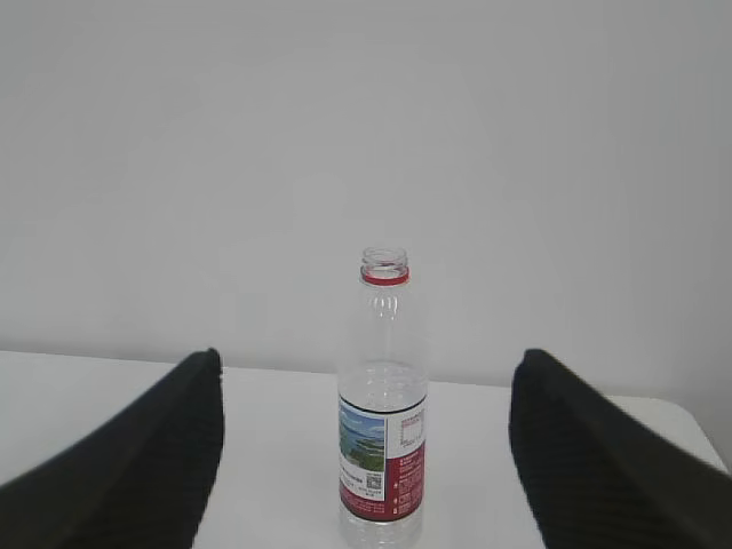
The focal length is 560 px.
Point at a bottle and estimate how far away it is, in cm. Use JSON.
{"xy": [382, 376], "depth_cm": 35.9}
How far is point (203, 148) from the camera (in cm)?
58.4
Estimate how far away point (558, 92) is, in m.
0.52
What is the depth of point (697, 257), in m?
0.56
